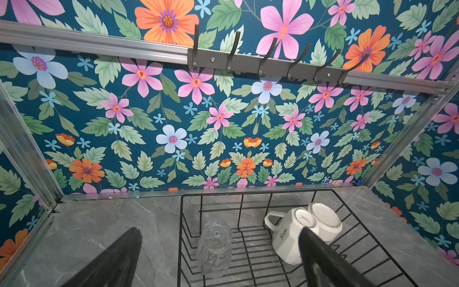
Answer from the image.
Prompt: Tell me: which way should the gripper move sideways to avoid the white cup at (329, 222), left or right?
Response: Left.

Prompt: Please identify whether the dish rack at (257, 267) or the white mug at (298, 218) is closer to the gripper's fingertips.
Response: The white mug.

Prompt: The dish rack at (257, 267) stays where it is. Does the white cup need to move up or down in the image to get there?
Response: Down.

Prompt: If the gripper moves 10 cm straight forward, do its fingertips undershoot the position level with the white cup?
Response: Yes.

